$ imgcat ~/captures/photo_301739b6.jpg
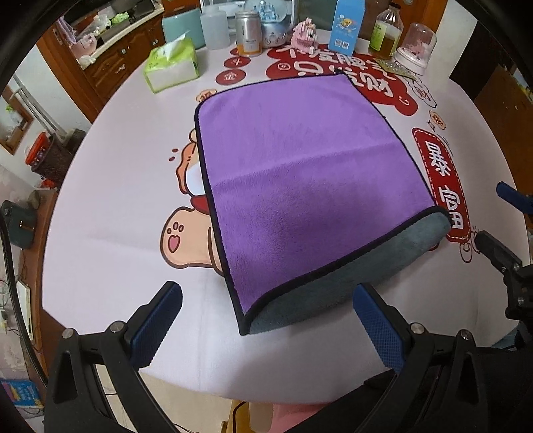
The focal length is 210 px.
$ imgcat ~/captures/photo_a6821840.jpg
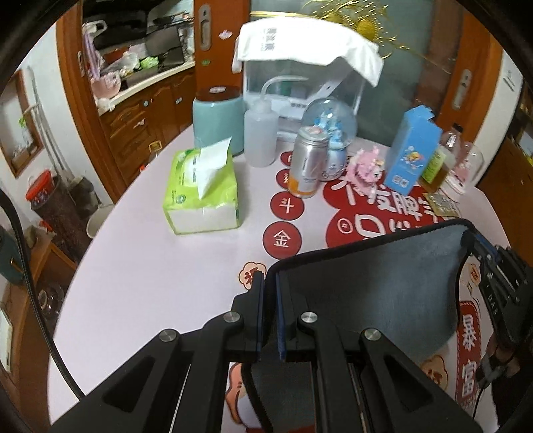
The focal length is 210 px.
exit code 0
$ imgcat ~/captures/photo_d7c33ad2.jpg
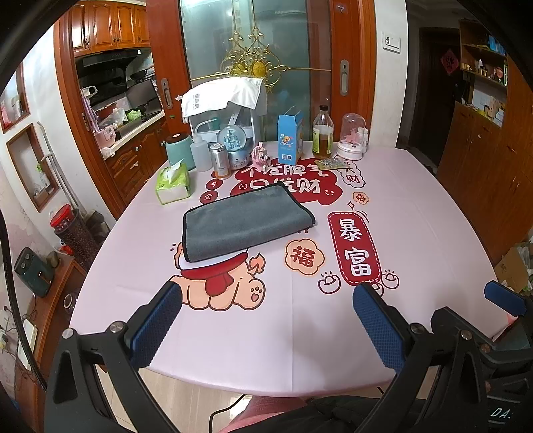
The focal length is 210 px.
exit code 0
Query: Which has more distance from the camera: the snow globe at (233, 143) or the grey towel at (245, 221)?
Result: snow globe
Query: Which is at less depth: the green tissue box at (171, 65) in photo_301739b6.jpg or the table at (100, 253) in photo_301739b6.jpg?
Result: table
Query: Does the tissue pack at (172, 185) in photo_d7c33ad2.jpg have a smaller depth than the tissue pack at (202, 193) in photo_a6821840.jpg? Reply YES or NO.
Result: NO
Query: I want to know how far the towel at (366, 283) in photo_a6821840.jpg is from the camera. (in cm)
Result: 16.1
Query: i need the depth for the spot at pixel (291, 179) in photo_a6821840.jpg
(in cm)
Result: 32.7
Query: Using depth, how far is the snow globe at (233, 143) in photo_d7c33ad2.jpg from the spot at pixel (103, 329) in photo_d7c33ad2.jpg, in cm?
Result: 65.3
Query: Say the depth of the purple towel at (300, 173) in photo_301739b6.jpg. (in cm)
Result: 22.5
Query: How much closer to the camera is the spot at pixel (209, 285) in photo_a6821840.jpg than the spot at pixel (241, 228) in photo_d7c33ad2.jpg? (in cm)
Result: 22.1
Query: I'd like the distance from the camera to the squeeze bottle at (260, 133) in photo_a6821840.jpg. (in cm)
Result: 33.4
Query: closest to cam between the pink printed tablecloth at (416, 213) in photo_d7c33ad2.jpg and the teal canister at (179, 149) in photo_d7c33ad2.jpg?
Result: pink printed tablecloth
